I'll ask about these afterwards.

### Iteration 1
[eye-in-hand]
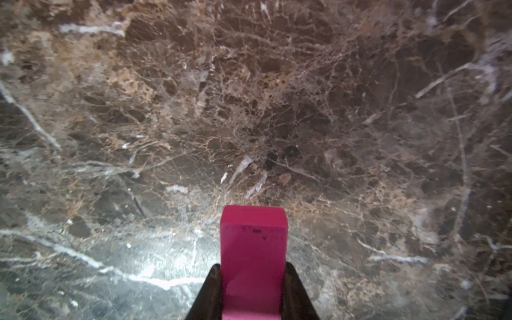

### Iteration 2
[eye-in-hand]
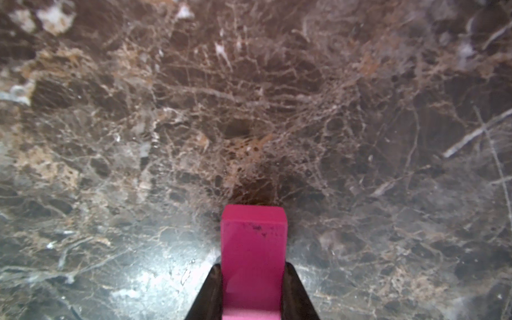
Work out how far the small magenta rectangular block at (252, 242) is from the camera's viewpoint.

Depth: 0.080 m.

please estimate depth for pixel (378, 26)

Approximately 0.090 m.

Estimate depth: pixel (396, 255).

Somewhere near 0.105 m.

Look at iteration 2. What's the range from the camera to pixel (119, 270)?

That's 0.100 m.

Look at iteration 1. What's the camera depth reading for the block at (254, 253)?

About 0.079 m from the camera.

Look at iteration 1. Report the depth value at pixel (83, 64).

It's 0.125 m away.

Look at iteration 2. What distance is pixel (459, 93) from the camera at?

I'd say 0.095 m.

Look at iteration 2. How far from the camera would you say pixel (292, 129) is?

The camera is 0.094 m from pixel (292, 129).

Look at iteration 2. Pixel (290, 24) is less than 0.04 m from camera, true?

No.

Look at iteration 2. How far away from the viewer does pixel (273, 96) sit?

It's 0.091 m away.

